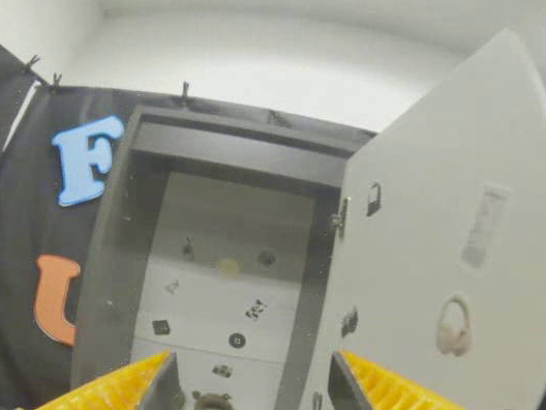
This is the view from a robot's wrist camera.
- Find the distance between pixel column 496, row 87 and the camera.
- Approximately 0.185 m
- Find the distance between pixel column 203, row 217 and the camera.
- Approximately 0.734 m
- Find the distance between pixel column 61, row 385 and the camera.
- Approximately 0.720 m
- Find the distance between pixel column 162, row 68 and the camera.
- Approximately 1.288 m
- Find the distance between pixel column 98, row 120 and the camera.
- Approximately 1.001 m
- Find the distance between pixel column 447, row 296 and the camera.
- Approximately 0.202 m
